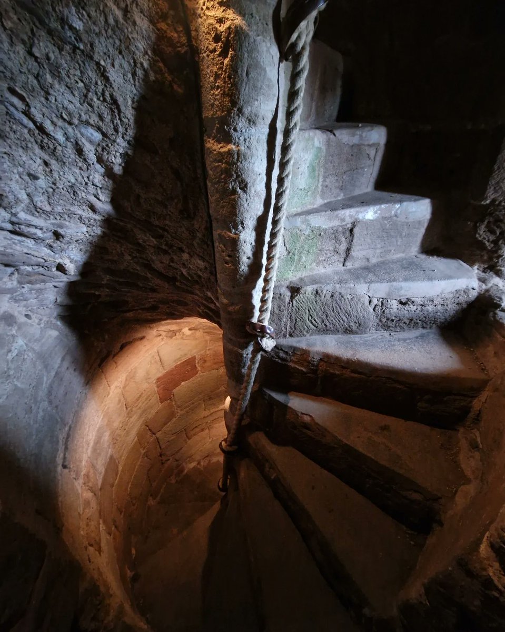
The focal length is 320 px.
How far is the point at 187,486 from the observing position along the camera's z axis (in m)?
3.05

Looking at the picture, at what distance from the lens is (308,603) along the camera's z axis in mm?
1099

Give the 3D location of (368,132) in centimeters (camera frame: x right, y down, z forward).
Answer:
(48, -76, 135)

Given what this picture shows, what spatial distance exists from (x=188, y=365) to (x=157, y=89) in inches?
83.5

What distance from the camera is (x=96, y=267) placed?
4.25ft

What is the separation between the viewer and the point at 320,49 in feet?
4.40

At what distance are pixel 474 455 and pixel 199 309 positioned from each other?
1323mm

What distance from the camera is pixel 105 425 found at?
1810 mm

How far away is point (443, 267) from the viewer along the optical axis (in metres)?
1.33

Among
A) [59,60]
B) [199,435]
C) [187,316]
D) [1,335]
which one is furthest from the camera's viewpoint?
[199,435]

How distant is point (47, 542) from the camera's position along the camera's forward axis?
102 centimetres

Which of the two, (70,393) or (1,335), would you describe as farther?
(70,393)

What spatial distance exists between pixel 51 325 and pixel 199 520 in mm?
1442

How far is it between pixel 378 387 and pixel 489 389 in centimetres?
33

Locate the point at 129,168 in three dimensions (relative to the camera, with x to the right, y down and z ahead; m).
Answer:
(-0.37, -0.45, 0.99)

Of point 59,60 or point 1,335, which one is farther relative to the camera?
point 1,335

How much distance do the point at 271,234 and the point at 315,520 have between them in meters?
0.97

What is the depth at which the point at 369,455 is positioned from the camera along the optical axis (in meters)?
1.07

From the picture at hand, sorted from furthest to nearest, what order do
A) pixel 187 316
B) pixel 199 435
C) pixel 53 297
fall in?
pixel 199 435 > pixel 187 316 > pixel 53 297

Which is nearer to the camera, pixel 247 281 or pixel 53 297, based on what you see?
pixel 247 281

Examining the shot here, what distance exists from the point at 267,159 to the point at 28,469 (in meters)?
1.22

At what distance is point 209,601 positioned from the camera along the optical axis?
1.39 metres

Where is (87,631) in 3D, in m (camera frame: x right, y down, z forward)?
(-0.53, 1.01, 1.04)
